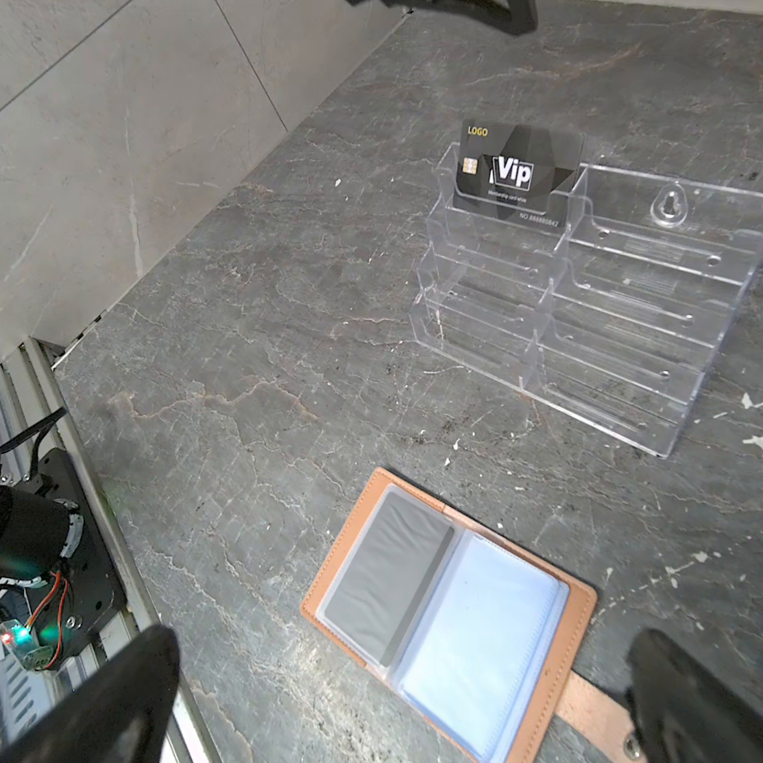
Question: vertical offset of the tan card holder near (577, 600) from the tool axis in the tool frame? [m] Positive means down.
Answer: 0.130

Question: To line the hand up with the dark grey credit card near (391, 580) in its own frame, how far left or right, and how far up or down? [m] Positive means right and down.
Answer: -0.007, 0.149

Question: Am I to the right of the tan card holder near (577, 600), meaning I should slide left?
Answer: No.

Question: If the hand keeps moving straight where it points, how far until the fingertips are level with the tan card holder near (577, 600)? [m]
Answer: 0.117

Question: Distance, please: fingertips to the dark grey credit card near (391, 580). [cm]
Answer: 21.0

